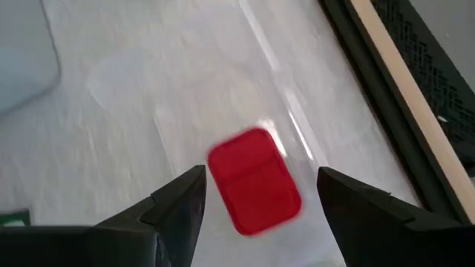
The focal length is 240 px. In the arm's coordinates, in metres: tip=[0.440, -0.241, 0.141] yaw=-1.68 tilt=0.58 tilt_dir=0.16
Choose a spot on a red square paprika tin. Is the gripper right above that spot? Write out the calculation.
Red square paprika tin: at (253, 180)
Where the gripper would land: (269, 178)
Error right in the picture: about -0.011 m
Error up in the picture: about -0.001 m
Picture right, in the arm's axes = (cos(yaw), sin(yaw)) = (cos(-1.68), sin(-1.68)) = (-0.109, -0.994)
Picture up, in the arm's axes = (-sin(yaw), cos(yaw)) = (0.994, -0.109)
Move = error right * picture right + error up * picture up = -0.011 * (-0.109, -0.994) + (-0.001) * (0.994, -0.109) = (0.000, 0.011) m
Goal = tip + move = (0.440, -0.241) + (0.000, 0.011) = (0.440, -0.230) m
Length of the move = sqrt(0.000^2 + 0.011^2) = 0.011 m
Lined up (within 0.02 m)? 0.011 < 0.02, so yes
